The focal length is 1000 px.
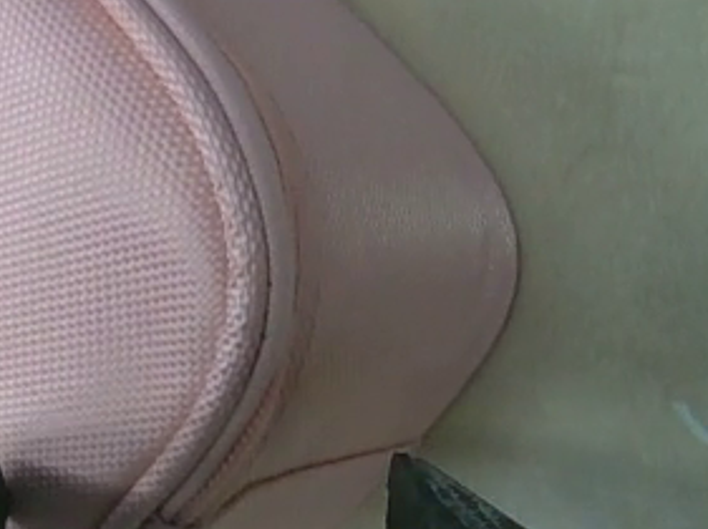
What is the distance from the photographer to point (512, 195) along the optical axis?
0.205 m

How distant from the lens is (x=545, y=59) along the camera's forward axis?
20.2cm

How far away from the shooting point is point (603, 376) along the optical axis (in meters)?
0.195

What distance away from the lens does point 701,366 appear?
186mm

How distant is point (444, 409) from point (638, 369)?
0.130ft

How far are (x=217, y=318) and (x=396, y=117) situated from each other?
0.231 feet

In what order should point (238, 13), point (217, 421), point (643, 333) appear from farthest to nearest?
point (643, 333), point (238, 13), point (217, 421)

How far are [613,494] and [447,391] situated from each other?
3.6cm

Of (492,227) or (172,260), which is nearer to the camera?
(172,260)

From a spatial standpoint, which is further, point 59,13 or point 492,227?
point 492,227

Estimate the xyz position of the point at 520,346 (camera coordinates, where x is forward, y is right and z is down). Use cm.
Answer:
(20.3, 3.2, 1.7)

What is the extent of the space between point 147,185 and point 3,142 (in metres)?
0.028

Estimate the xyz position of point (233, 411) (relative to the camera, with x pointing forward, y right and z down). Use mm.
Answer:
(128, -16, 19)

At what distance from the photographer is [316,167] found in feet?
0.471

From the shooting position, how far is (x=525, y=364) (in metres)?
0.203

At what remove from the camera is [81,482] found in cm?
13.5

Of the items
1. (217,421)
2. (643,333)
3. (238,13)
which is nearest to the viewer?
(217,421)

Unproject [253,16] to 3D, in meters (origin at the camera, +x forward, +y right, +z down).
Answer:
(0.162, -0.017, -0.040)

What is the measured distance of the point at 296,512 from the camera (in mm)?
176

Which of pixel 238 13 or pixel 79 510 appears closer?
pixel 79 510

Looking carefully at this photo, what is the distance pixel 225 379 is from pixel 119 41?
4.9 cm

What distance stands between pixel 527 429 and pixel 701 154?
6.0 cm

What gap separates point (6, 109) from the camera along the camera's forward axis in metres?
0.142
